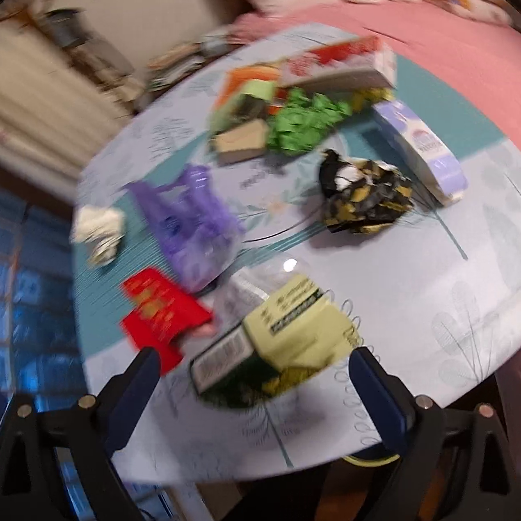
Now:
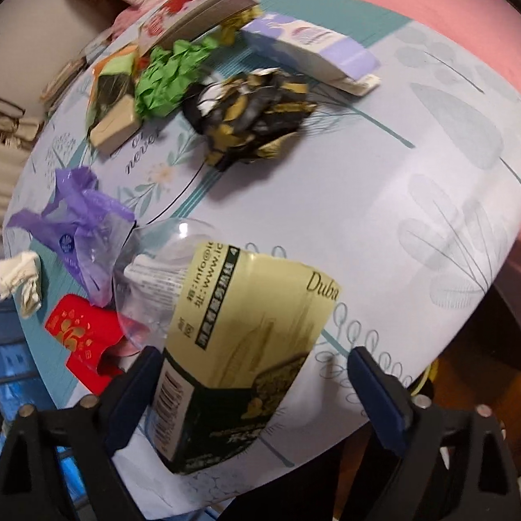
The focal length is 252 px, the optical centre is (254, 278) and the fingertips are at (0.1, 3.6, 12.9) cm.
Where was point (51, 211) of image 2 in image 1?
[164, 191]
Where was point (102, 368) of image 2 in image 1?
[171, 343]
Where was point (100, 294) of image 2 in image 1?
[195, 282]
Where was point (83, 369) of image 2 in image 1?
[150, 336]
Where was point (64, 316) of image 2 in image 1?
[145, 285]
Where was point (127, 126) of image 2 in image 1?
[254, 148]
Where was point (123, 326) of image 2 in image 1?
[204, 314]
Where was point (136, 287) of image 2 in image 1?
[236, 290]
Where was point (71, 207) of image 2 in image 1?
[192, 200]
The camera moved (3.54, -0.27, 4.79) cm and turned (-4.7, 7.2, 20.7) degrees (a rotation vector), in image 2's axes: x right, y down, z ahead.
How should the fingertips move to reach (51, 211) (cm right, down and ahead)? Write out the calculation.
Same point in image 1: (164, 191)
Lens distortion: too large to triangulate
Depth by eye ≈ 14.2 cm
Right of the camera ≈ -15.7 cm
Down from the camera ≈ -5.2 cm
Offset = (right, down, depth) - fingertips = (-15.7, -5.2, 14.2) - (0.1, 3.6, 12.9) = (-15.8, -8.8, 1.3) cm
Between the fingers? no
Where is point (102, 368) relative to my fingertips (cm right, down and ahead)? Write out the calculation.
Same point in image 1: (171, 343)
Lens distortion: too large to triangulate
Depth by eye ≈ 16.1 cm
Right of the camera ≈ -11.8 cm
Down from the camera ≈ 7.0 cm
Offset = (right, down, depth) - fingertips = (-11.8, 7.0, 16.1) - (0.1, 3.6, 12.9) = (-11.9, 3.4, 3.2) cm
Between the fingers? no
